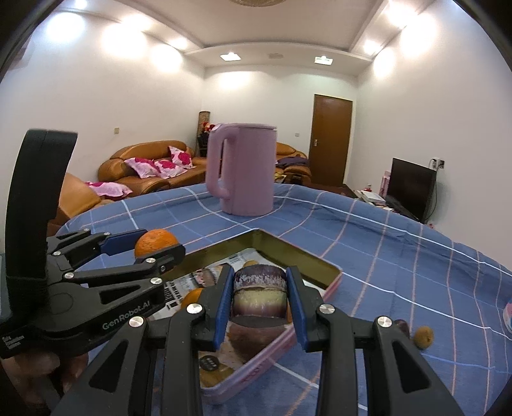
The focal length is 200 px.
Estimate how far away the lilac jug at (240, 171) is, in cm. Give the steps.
True span ≈ 20.8 cm
Endpoints: (238, 215), (243, 123)
Span in pixels = √((243 - 238)² + (215 - 123)²) = 92 px
Distance from the camera = focal length × true span / span in pixels = 200 × 20.8 / 92 = 45.2 cm
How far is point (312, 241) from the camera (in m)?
0.368
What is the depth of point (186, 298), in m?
0.185
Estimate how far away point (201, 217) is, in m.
0.430
